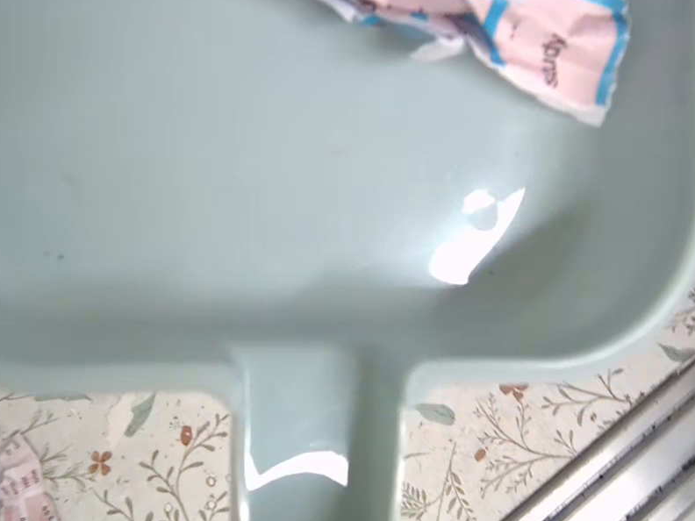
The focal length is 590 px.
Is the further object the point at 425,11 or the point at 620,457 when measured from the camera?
the point at 620,457

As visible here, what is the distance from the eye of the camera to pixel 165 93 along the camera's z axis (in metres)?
0.092

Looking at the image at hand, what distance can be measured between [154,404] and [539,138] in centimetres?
33.1

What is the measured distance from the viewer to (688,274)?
0.268 ft

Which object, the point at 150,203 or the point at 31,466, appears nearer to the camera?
the point at 150,203

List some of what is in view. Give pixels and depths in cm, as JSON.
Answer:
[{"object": "pale blue dustpan", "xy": [148, 74], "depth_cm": 9.1}]

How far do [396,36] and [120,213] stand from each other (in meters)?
0.053

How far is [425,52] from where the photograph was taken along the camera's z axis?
0.099m

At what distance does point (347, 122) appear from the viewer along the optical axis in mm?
98

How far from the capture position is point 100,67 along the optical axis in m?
0.090

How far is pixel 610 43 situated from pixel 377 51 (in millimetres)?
39

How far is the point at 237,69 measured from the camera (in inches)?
3.72

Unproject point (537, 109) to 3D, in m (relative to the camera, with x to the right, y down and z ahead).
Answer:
(0.032, -0.025, 0.105)

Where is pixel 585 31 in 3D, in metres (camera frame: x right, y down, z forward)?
(0.040, -0.037, 0.102)

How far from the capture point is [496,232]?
0.101m

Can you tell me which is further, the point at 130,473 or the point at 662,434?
the point at 662,434

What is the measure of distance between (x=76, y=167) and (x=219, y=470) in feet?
1.043

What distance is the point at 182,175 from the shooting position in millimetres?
93
